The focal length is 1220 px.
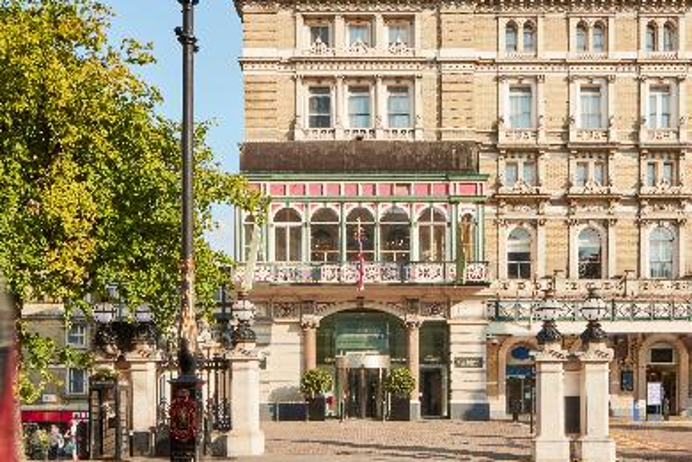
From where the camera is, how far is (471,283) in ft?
172

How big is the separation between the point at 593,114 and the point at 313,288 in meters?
15.8

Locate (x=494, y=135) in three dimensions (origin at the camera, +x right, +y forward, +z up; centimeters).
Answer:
(686, 5624, 439)

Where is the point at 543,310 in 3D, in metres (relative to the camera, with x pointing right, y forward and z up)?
(4.85, 29.95, -1.93)

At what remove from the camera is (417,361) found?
53132mm

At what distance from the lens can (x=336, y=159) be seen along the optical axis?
54.3 metres

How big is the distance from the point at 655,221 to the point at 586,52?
8.48 meters

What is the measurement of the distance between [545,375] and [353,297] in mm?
24440

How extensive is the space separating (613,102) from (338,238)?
47.7 feet

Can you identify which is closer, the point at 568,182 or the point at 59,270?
the point at 59,270

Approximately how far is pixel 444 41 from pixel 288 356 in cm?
1616

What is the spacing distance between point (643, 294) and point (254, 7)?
72.8ft

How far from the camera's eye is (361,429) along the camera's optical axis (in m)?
44.5

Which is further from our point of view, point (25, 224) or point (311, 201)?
point (311, 201)

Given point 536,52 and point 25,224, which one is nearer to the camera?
point 25,224

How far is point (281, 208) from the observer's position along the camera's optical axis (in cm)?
5293

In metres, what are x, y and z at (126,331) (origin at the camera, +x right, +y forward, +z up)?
(-5.64, 31.82, -2.57)

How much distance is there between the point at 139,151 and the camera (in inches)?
1260

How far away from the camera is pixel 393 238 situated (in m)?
53.7

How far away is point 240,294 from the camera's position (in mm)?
51897

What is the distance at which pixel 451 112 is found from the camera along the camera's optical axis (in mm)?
56093
